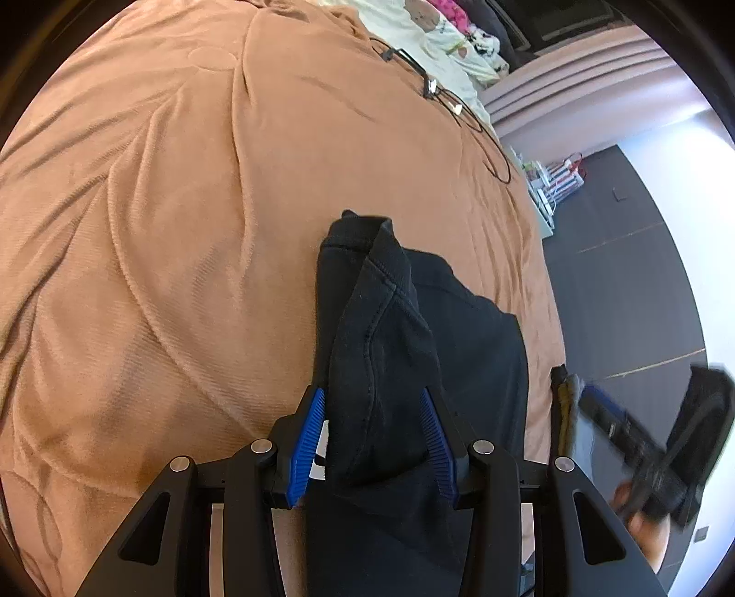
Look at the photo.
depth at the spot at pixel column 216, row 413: 11.0 cm
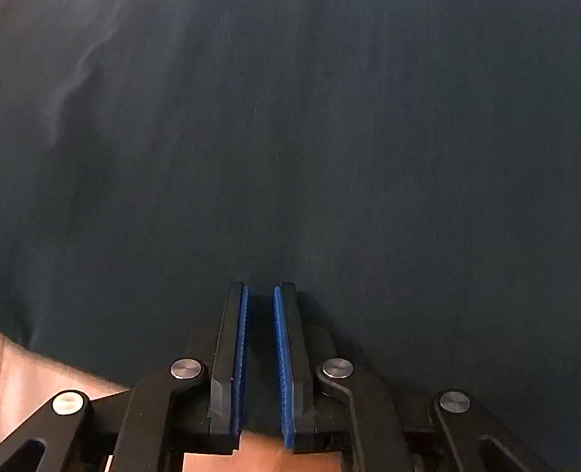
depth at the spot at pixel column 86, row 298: 14.5 cm
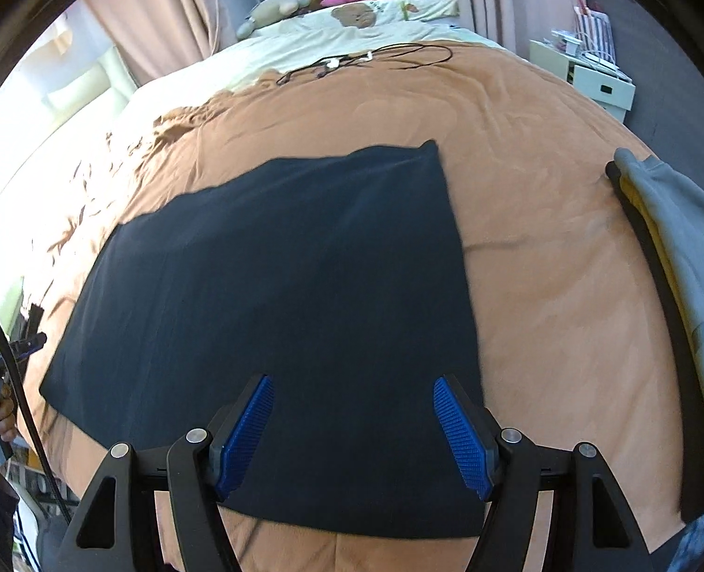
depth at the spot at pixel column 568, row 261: 19.7 cm
